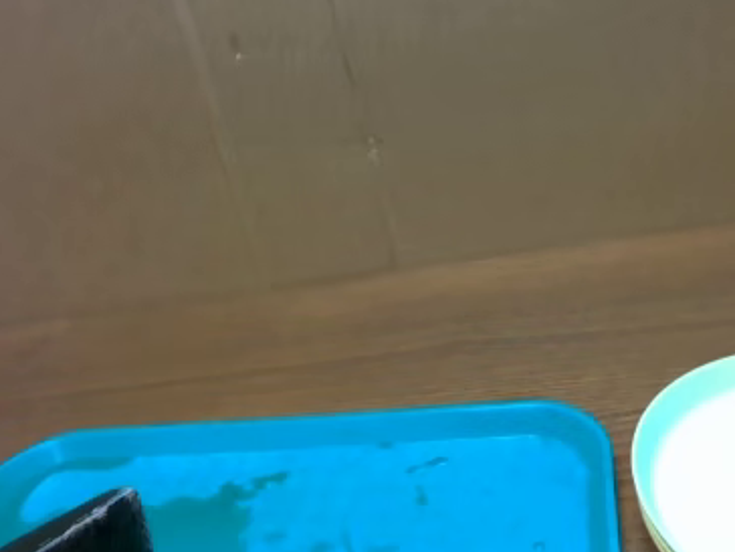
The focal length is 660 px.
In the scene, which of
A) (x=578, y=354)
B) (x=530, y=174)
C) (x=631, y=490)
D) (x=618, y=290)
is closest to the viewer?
(x=631, y=490)

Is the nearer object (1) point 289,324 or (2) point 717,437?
(2) point 717,437

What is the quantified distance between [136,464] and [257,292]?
26.4 cm

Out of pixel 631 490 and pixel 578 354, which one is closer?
pixel 631 490

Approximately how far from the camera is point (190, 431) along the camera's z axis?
464mm

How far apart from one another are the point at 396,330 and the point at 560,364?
155mm

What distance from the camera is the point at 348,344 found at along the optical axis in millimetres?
547

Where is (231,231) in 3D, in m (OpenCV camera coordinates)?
(-0.135, -0.045, 0.693)

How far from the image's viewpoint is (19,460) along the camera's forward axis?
19.08 inches

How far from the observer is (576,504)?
1.047 ft

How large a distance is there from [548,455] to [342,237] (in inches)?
14.22

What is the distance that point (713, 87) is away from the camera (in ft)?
1.706

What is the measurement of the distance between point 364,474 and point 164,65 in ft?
1.445

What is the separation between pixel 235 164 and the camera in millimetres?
661

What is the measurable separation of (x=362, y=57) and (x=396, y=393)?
305 millimetres

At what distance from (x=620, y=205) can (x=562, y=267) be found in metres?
0.084

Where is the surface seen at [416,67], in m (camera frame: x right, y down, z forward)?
(0.045, -0.184, 0.580)

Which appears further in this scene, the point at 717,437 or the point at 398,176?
the point at 398,176

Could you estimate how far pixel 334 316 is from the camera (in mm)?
602

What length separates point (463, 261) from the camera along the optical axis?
63.6 cm

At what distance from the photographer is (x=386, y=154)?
0.618 metres

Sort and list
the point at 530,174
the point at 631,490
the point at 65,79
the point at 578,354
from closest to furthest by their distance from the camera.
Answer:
the point at 631,490
the point at 578,354
the point at 530,174
the point at 65,79

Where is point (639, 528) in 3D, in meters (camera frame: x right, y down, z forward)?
(0.129, 0.120, 0.294)
